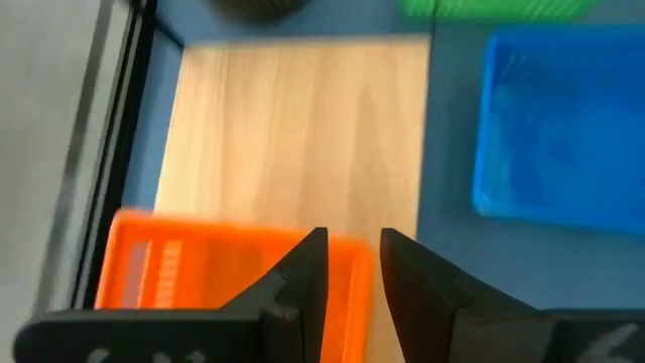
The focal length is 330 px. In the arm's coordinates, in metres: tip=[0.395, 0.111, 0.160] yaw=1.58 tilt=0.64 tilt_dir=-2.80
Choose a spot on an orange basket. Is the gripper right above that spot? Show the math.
Orange basket: pixel (232, 272)
Going straight down, the gripper lands at: (386, 256)
Error right in the image ≈ -0.108 m
Error up in the image ≈ -0.011 m
Image right, in the arm's axes = (cos(yaw), sin(yaw)) = (cos(1.58), sin(1.58)) = (-0.009, 1.000)
Image up, in the arm's axes = (-sin(yaw), cos(yaw)) = (-1.000, -0.009)
Move = error right × image right + error up × image up = -0.108 × (-0.009, 1.000) + (-0.011) × (-1.000, -0.009) = (0.012, -0.108) m
Goal = tip + move = (0.395, 0.111) + (0.012, -0.108) = (0.407, 0.003) m
Distance to move = √(0.012² + (-0.108)²) = 0.109 m
Lined up (within 0.02 m)? 0.109 ≥ 0.02, so no
